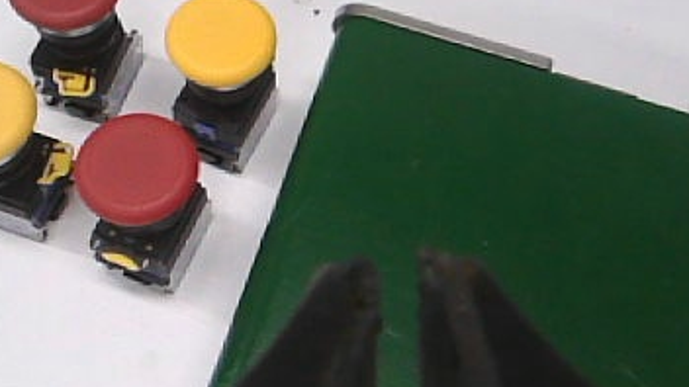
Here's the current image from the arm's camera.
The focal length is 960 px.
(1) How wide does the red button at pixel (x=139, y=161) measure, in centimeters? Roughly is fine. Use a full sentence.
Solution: A grasp on the red button at pixel (x=139, y=161) requires a jaw opening of about 4 centimetres.
